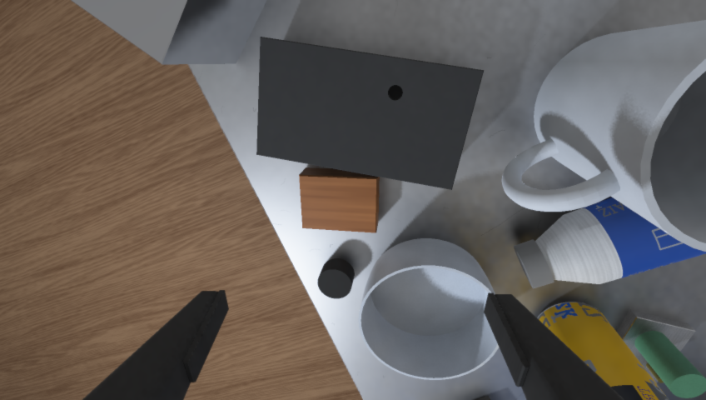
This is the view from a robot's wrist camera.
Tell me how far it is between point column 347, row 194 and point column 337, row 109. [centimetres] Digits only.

6.3

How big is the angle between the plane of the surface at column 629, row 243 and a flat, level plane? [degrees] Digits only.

21

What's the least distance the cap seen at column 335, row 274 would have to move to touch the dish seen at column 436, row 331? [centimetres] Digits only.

1.0

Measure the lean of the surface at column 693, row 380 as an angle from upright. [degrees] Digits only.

90

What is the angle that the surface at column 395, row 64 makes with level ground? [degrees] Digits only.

0

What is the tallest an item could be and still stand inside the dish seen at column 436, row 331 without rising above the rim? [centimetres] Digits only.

4.1

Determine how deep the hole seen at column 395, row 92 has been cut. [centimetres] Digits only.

0.9

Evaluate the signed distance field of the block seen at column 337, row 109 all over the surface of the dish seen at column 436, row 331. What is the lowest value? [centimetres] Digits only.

5.1

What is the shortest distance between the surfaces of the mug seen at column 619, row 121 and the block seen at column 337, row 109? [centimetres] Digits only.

2.5

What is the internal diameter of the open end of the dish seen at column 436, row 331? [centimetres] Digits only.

9.6

